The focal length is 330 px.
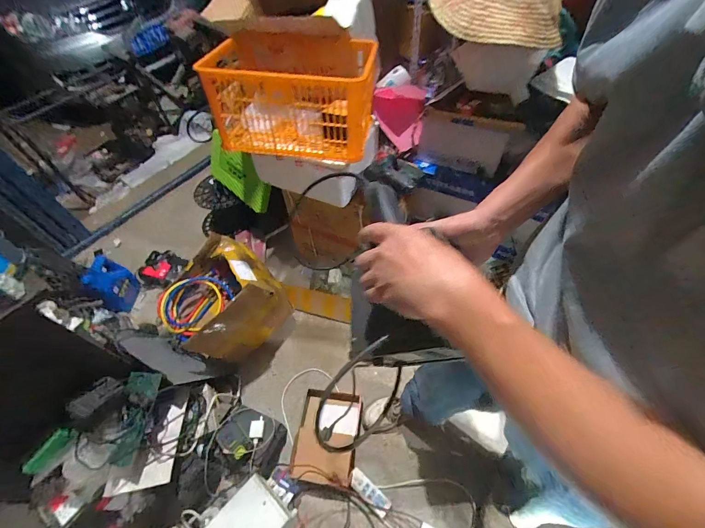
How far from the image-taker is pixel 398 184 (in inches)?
43.66

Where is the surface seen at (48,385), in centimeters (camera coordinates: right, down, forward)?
(-83.7, 33.5, 89.7)

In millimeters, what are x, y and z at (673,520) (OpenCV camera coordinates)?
(185, 148, 188)

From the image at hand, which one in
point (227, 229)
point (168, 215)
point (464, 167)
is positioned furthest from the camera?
point (168, 215)

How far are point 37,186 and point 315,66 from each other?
5.383ft

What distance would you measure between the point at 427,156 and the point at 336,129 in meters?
0.548

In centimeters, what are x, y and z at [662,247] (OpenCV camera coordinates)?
(21.2, -1.1, 22.3)

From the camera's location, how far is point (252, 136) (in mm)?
1018

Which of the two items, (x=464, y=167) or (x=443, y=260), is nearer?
(x=443, y=260)

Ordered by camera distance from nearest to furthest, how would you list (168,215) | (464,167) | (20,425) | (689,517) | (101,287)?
(689,517) → (20,425) → (464,167) → (101,287) → (168,215)

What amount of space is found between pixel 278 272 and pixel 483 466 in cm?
127.3

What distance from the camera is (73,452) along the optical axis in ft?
2.965

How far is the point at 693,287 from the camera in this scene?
21.0cm

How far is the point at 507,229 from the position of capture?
1.439 ft

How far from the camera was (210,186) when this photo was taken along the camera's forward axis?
179.8 cm

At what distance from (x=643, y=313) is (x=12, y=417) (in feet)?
4.334

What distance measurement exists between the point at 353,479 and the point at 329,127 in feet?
3.630

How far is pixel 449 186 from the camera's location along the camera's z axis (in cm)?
122.6

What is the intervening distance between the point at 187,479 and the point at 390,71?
1689mm

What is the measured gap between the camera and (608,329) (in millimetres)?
270

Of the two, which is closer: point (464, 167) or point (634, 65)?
point (634, 65)

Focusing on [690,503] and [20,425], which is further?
[20,425]

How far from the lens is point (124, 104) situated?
85.77 inches
